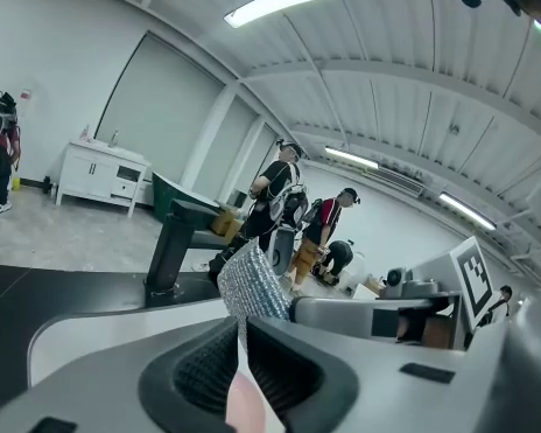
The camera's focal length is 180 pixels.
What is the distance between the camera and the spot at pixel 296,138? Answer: 166.2 inches.
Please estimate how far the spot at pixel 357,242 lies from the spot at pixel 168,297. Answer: 174.3 inches.
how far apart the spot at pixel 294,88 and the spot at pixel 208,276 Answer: 125.8 inches.
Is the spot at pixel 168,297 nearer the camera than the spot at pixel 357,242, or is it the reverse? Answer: The spot at pixel 168,297.
